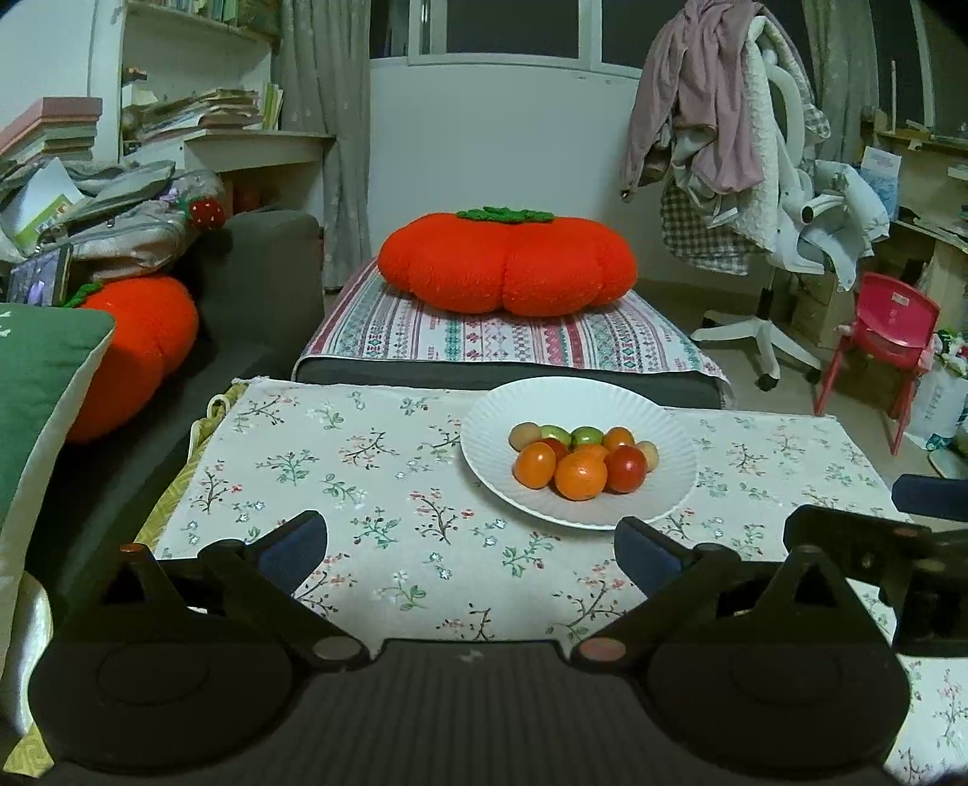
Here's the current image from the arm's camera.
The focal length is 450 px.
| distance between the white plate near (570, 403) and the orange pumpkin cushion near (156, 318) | 45.6 cm |
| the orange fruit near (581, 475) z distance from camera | 34.7 cm |
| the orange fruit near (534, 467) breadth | 3.3 cm |
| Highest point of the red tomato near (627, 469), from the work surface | 5.1 cm |
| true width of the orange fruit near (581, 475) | 4.3 cm |
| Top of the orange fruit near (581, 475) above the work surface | 4.9 cm |
